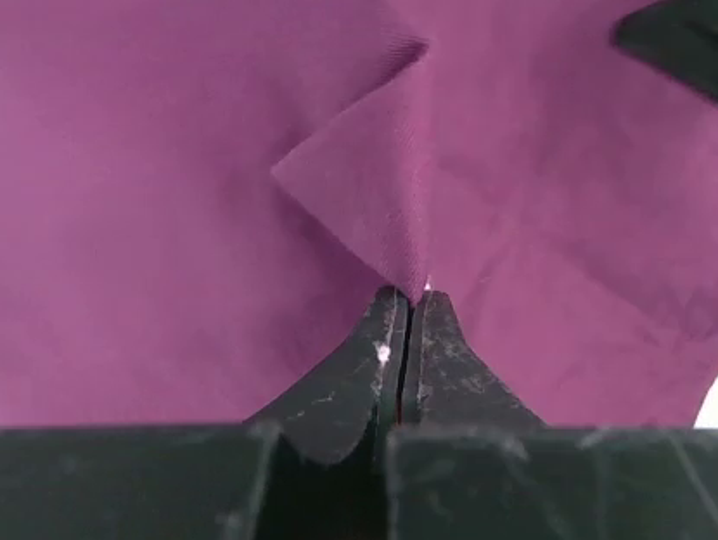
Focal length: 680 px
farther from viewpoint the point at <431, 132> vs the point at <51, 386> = the point at <431, 132>
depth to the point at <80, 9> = 9.8 in
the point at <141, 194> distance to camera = 10.5 in
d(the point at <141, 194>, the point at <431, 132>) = 5.3 in
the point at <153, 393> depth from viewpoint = 11.0 in
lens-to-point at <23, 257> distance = 10.2 in
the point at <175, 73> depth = 10.4 in
